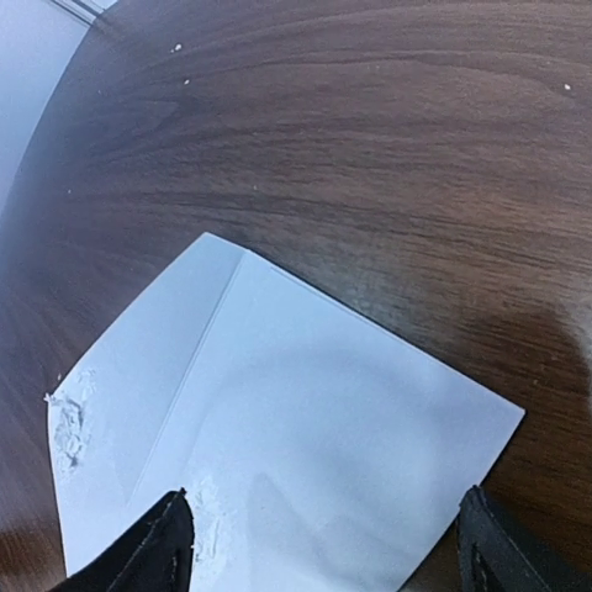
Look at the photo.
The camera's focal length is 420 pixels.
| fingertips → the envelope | 29 mm |
